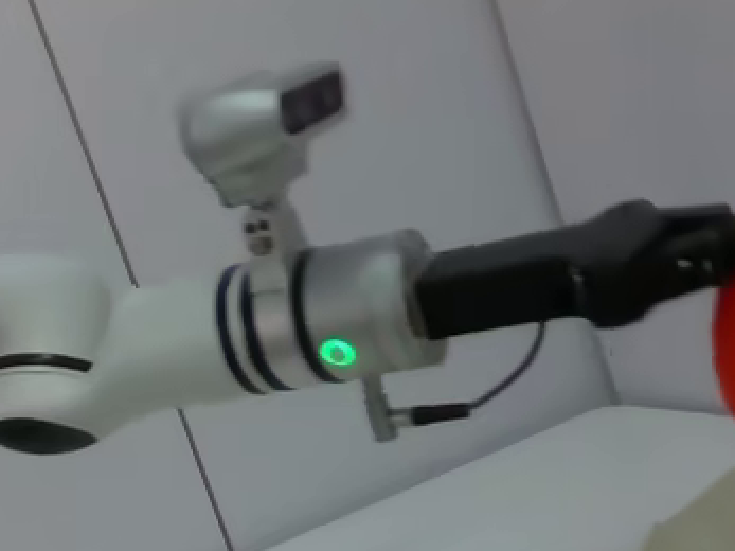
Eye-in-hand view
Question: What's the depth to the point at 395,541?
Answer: 852 millimetres

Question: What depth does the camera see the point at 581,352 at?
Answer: 1033 millimetres

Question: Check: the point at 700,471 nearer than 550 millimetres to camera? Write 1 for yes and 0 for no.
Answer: 0

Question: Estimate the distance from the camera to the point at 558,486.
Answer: 859 millimetres

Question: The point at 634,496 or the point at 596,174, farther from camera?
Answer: The point at 596,174

